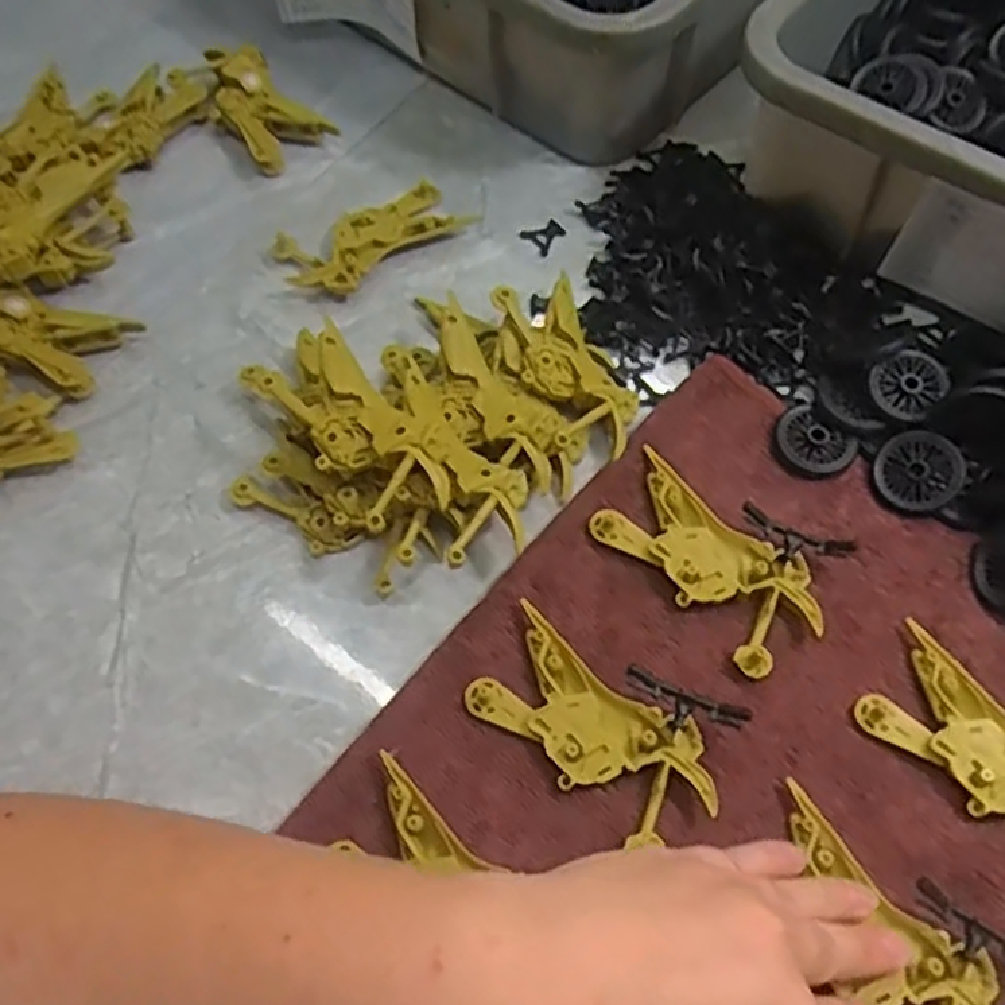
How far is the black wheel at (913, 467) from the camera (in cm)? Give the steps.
Opposite edges: (871, 472), (966, 472)
Real size ≈ 4.2 cm
Size in pixels = 966 - 871 = 95 px
Focal length ≈ 910 px
Distance from the camera = focal length · real size / size in pixels = 910 · 4.2 / 95 = 40.2 cm
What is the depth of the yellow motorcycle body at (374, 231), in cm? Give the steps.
Opposite edges: (293, 284), (476, 217)
Real size ≈ 10.4 cm
Size in pixels = √((476 - 293)² + (284 - 217)²) = 195 px
Distance from the camera = focal length · real size / size in pixels = 910 · 10.4 / 195 = 48.5 cm
